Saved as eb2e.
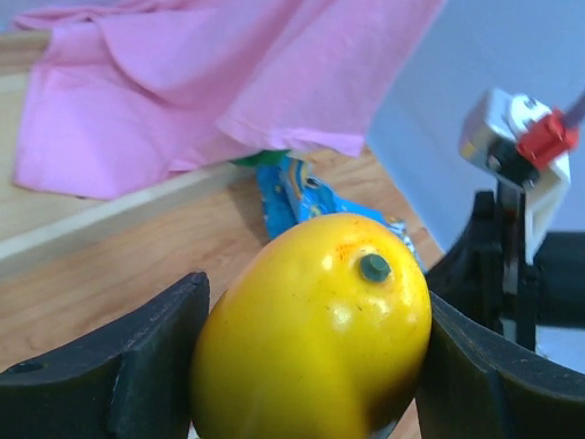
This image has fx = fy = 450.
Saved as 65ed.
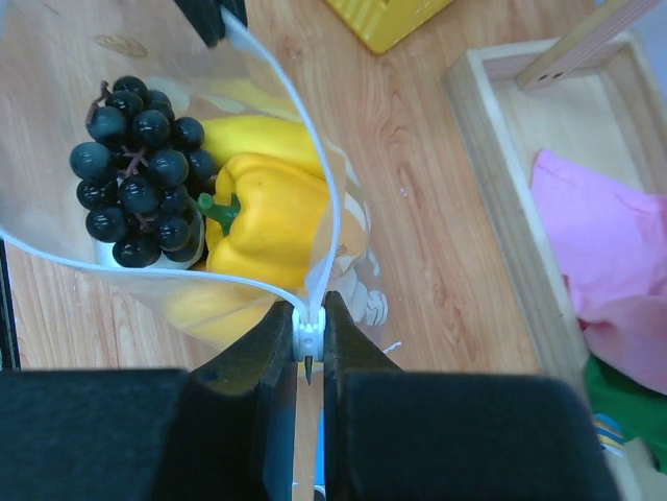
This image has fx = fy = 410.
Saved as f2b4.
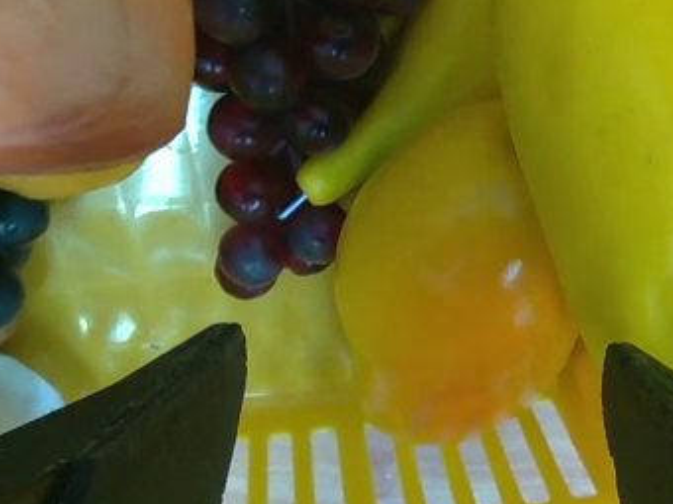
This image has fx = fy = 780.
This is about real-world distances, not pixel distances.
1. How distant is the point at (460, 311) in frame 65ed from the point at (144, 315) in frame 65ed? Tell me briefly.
About 0.292 metres.
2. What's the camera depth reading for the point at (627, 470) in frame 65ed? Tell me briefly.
Roughly 0.353 metres from the viewpoint.
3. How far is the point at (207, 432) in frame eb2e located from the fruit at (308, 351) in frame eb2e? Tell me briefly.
About 0.036 metres apart.
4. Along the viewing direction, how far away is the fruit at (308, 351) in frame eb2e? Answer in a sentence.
Its depth is about 0.095 metres.
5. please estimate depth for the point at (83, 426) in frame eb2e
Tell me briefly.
0.067 metres, roughly.
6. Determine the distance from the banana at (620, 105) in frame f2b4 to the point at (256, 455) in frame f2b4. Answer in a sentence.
The distance is about 0.172 metres.
